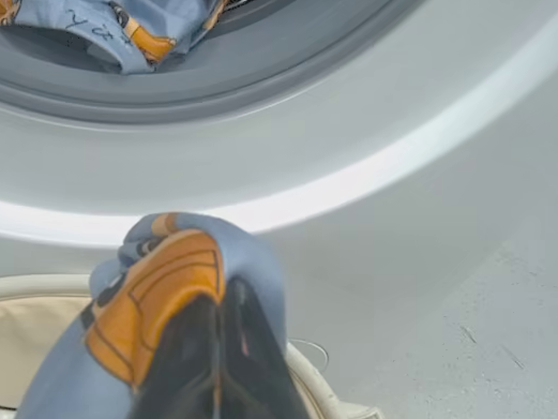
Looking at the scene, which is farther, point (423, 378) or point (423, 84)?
point (423, 378)

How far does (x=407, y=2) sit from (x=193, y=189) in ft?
0.50

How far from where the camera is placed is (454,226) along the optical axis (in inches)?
13.99

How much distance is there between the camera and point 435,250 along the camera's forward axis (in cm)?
37.3

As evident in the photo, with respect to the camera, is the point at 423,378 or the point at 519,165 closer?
the point at 519,165

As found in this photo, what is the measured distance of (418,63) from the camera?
28.1 cm

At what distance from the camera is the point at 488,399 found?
2.117 ft

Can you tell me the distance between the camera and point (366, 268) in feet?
1.23

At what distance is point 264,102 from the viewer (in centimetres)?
28.2

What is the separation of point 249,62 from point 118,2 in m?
0.07

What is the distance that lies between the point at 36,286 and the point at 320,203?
18.4cm

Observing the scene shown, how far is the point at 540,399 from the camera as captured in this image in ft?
2.21

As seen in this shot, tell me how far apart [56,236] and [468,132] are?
0.802 feet

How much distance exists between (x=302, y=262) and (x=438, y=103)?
13.0cm

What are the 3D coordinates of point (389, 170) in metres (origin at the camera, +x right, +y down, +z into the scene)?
(0.064, -0.022, 0.318)

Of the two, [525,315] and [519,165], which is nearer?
[519,165]

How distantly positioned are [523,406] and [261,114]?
0.56 metres

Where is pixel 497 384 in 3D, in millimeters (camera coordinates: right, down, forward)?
(269, 217, 665)

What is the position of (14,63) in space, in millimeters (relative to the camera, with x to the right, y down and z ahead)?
(-134, -74, 260)

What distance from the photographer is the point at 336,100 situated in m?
0.29

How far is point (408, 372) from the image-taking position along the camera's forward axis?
63.2 centimetres
